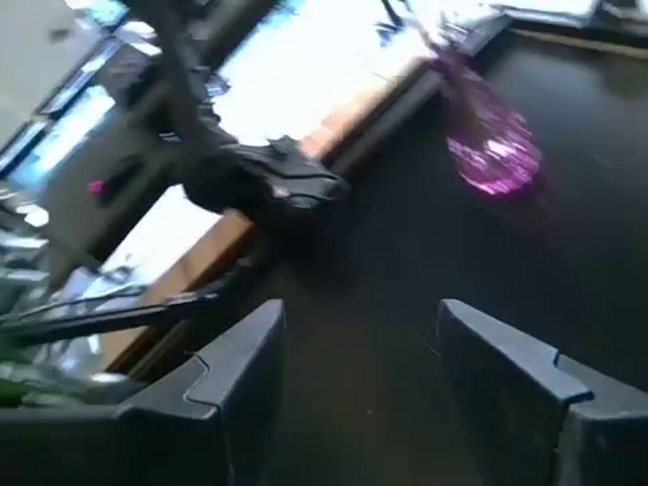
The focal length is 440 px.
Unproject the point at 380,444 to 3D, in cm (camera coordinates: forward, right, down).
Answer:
(34.2, 4.4, 15.9)

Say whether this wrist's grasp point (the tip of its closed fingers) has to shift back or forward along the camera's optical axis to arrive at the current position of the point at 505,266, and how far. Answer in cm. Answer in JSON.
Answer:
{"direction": "forward", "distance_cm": 25.2}

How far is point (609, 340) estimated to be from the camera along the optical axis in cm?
28.7

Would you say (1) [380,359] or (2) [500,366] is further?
(1) [380,359]

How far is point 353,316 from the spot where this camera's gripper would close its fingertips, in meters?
0.324

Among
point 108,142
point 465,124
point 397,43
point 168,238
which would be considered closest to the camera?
point 465,124

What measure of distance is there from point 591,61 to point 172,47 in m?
0.452

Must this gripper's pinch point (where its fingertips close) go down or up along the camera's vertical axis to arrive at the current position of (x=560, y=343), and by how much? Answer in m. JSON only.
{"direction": "down", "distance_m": 0.052}

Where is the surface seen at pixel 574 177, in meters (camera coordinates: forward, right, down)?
(0.368, 0.213, -0.056)

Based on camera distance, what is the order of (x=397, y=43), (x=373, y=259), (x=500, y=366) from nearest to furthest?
1. (x=500, y=366)
2. (x=373, y=259)
3. (x=397, y=43)

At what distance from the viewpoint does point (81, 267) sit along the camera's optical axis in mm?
814

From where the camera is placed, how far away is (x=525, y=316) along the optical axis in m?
0.329

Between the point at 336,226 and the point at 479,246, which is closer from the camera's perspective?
the point at 479,246

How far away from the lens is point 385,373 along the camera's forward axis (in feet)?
1.224

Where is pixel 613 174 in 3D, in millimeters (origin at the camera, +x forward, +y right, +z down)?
(349, 235, -55)

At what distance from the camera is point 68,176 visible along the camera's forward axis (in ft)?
3.697

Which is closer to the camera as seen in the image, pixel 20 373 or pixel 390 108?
pixel 20 373

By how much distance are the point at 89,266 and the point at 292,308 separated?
0.525 meters

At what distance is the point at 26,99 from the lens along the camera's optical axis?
256.3 centimetres

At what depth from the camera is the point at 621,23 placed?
0.412 m

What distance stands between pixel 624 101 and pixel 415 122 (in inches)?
8.61

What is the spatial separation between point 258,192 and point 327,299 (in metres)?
0.149

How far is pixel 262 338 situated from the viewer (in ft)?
0.261

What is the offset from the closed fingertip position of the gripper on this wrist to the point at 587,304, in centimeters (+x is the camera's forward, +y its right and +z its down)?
(19.9, 17.6, 2.5)

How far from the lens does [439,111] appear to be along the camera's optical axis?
521mm

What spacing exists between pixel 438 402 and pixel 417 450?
3.8 cm

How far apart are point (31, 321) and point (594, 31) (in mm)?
650
